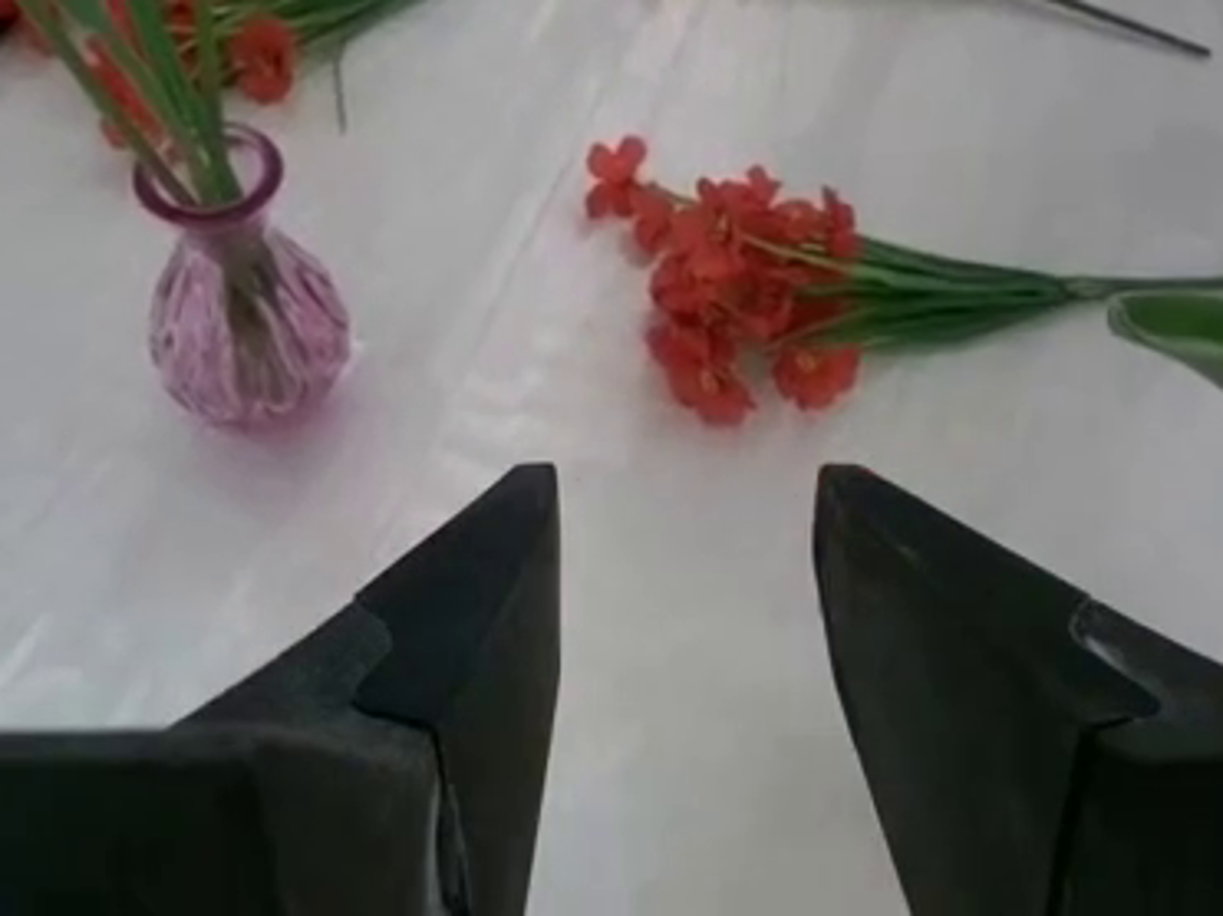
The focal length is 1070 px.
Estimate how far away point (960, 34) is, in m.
0.52
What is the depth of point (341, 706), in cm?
6.1
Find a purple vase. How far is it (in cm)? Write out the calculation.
Pixel: (245, 321)
Endpoints: (153, 318), (308, 252)
Apparent size = √((308 − 153)² + (318 − 252)²) = 168 px
Actual size ≈ 5.0 cm
Depth = focal length × actual size / apparent size = 1070 × 5.0 / 168 = 31.8 cm
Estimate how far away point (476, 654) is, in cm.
6.7
